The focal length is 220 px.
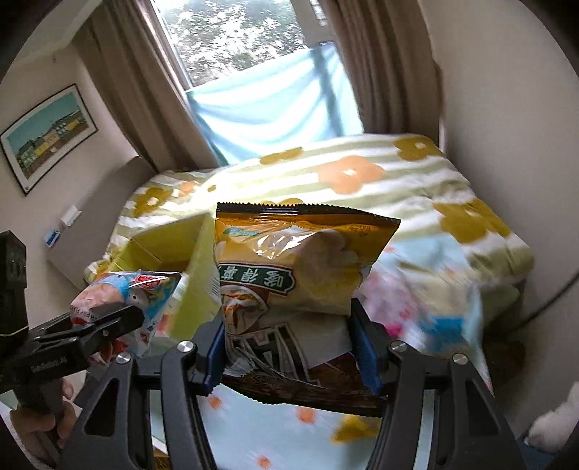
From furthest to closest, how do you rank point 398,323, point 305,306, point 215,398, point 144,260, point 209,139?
point 209,139 > point 144,260 > point 215,398 > point 398,323 > point 305,306

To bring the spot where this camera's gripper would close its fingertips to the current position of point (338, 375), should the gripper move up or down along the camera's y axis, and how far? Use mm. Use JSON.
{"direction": "down", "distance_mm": 21}

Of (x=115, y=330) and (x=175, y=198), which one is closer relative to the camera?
(x=115, y=330)

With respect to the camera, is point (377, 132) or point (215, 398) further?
point (377, 132)

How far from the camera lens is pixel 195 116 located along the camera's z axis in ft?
3.96

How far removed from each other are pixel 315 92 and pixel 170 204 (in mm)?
1081

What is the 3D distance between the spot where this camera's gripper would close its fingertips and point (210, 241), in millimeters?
265

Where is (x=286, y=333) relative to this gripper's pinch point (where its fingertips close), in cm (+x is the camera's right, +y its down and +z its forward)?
(-0.2, -0.1, -4.2)

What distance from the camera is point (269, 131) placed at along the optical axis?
51.64 inches

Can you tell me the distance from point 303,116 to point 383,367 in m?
1.45

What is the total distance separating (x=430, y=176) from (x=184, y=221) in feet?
2.66

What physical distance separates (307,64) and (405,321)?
54.23 inches

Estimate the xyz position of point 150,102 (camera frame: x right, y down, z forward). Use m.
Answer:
(-0.968, -1.000, 1.071)

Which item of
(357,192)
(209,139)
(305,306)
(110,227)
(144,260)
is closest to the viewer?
(305,306)

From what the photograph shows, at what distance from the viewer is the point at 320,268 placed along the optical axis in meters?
0.09

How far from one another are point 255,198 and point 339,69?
0.93 m

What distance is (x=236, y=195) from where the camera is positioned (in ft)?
3.26

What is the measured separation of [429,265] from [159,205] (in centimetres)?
130.6

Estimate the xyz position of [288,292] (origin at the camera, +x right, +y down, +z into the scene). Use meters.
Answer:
(0.000, 0.018, 0.086)

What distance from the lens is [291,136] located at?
1.32m

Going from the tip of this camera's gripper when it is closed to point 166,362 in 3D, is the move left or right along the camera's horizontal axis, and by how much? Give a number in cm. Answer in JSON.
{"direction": "left", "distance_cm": 4.6}

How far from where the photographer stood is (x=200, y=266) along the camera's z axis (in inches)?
12.47

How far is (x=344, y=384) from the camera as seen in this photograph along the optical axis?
0.08 meters

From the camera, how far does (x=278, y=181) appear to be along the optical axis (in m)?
0.95

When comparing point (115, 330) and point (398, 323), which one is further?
point (398, 323)

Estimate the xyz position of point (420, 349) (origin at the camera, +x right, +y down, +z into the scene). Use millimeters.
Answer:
(136, 107, 184)

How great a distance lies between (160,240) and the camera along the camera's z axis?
465 millimetres
